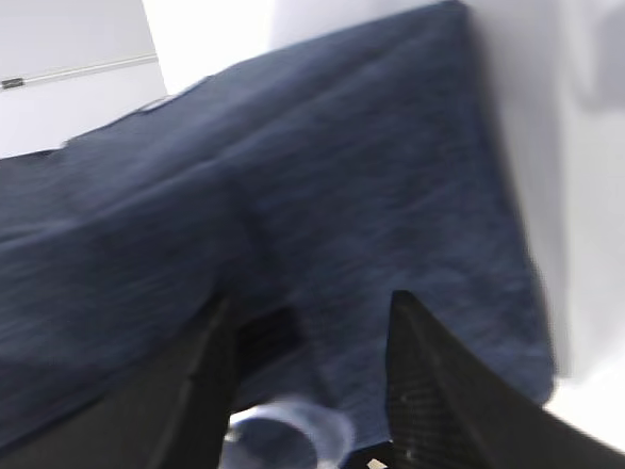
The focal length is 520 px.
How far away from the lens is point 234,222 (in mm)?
117

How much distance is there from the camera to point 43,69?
112.9cm

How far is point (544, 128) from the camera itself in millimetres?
144

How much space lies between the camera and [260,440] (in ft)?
0.425

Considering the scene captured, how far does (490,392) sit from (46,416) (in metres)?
0.081

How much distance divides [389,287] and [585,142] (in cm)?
6.2

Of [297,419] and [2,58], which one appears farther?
[2,58]

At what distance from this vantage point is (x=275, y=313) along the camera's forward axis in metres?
0.126

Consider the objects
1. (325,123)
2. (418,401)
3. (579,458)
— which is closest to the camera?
(579,458)

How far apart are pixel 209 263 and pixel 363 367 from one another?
0.051 meters

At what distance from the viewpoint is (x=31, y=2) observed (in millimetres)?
1107

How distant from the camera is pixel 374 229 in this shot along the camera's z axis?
13.8 cm

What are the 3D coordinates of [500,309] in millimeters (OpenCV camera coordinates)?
(57, 23, 160)

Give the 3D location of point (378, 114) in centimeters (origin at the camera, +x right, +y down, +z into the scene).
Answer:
(1.7, -3.2, 13.7)

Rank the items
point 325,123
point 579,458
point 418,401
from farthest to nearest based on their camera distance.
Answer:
point 325,123 > point 418,401 > point 579,458

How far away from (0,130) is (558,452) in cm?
128.7

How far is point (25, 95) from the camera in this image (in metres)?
1.124

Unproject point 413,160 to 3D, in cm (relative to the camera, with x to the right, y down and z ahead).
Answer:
(2.8, -2.0, 14.3)

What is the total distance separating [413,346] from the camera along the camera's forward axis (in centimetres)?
9.3

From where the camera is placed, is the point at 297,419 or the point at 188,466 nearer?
the point at 188,466

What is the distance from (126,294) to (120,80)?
3.938ft

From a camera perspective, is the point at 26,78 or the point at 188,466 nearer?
the point at 188,466

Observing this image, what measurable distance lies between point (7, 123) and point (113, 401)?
1.244 m
